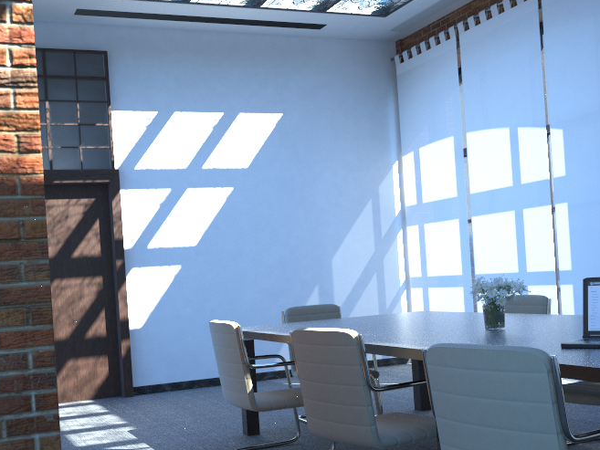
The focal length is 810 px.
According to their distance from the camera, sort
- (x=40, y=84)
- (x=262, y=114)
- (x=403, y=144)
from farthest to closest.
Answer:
1. (x=403, y=144)
2. (x=262, y=114)
3. (x=40, y=84)

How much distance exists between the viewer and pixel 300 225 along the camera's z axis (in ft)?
31.3

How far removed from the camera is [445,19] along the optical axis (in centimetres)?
942

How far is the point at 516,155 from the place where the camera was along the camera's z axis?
8.22m

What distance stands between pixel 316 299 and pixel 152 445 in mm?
4029

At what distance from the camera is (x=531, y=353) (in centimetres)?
248

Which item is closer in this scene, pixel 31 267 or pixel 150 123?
pixel 31 267

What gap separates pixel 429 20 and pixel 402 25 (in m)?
0.31

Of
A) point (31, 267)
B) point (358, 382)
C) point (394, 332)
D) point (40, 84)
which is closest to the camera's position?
point (31, 267)

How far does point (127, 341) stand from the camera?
8472mm

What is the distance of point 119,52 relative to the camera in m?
8.80

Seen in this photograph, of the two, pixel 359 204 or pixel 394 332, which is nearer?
pixel 394 332

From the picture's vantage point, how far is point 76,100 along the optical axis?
8.50 meters

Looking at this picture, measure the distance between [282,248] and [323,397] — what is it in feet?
18.2

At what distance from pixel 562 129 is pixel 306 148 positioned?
3079 mm

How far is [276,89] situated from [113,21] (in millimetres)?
2013

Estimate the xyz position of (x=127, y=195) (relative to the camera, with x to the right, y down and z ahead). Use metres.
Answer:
(-1.87, -0.32, 8.70)

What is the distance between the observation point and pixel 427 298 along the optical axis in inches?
381

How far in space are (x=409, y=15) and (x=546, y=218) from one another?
2.93m

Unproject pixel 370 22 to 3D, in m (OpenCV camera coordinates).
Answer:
(0.79, -2.30, 9.44)

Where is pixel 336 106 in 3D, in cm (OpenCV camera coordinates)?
(43, -142, 988)

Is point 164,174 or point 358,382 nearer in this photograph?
point 358,382

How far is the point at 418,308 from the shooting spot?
32.3 feet
